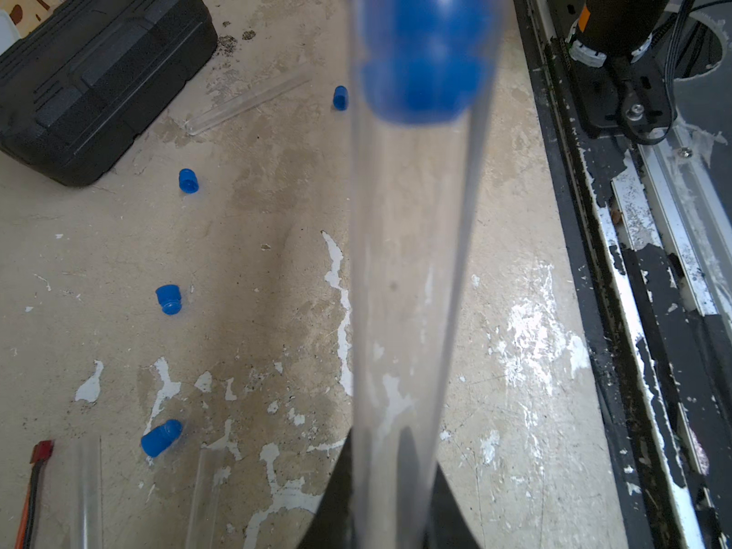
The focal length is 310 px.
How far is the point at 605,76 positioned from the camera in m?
0.269

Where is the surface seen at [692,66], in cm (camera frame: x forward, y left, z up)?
(26.3, -30.3, 18.0)

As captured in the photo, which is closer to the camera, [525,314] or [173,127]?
[525,314]

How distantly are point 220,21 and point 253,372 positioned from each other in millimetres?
448

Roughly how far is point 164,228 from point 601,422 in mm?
386

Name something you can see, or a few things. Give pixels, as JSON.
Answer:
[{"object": "blue stopper", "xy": [422, 72]}, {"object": "clear test tube", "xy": [404, 284]}]

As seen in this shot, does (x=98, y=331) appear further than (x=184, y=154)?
No

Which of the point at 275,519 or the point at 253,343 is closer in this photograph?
the point at 275,519

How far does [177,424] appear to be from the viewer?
231 millimetres

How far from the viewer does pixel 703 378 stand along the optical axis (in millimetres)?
183

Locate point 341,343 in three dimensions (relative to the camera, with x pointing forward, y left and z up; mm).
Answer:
(236, 18, -49)

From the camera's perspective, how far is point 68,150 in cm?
31.2

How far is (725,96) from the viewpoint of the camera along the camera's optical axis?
0.243 metres

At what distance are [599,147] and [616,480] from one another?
24.0cm

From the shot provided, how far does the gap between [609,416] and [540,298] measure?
0.081 meters

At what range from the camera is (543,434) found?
191 mm

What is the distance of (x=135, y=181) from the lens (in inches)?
13.40

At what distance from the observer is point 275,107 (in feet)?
1.135
